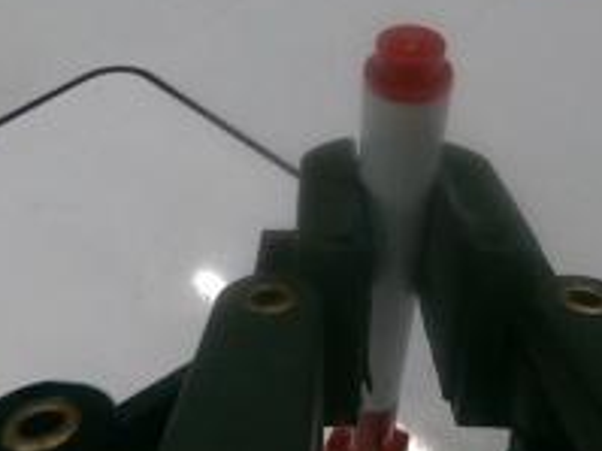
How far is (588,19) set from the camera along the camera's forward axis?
0.296 metres

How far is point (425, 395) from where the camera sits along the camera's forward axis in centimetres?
17.5

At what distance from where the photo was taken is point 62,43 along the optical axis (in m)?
0.279

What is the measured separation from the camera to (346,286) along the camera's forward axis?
79 millimetres

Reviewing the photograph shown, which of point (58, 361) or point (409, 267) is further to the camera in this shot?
point (58, 361)

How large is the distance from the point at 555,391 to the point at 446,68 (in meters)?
0.041

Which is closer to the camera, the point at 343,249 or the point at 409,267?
the point at 343,249

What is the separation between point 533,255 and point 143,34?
244 mm

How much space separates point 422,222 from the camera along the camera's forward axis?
0.094m

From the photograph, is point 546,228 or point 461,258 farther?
point 546,228

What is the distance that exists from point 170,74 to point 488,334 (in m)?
0.216

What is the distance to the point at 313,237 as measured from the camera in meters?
0.080

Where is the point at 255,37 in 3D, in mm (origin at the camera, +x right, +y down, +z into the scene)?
(-19, -82, 283)

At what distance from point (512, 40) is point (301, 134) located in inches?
4.50

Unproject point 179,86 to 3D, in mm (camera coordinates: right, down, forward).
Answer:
(-48, -56, 261)

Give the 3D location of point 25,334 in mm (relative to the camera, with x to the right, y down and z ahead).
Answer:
(-75, 30, 186)

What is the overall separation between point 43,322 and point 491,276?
0.149 meters

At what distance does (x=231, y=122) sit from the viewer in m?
0.248

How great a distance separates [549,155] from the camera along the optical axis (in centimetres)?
23.8

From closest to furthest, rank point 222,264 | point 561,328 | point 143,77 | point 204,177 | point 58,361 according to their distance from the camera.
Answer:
point 561,328 < point 58,361 < point 222,264 < point 204,177 < point 143,77

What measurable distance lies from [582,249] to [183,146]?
141mm

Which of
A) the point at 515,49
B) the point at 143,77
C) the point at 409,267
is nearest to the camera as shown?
the point at 409,267

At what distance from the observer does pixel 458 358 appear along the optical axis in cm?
8.1
